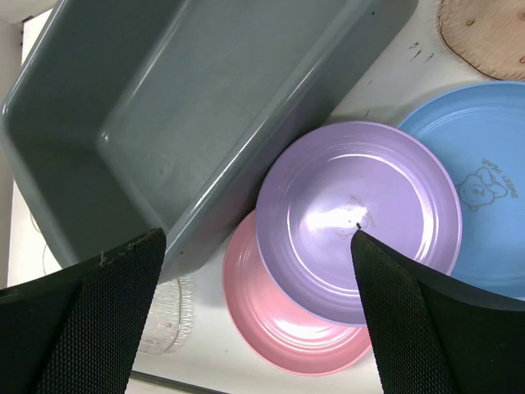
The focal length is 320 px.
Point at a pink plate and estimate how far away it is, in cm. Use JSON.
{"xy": [299, 342], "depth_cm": 37.6}
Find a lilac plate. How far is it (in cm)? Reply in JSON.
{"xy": [350, 176], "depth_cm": 33.6}
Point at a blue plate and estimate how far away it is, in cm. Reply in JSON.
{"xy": [471, 126], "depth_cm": 31.5}
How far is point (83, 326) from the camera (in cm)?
8.5
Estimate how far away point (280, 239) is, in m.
0.356
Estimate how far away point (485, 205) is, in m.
0.305
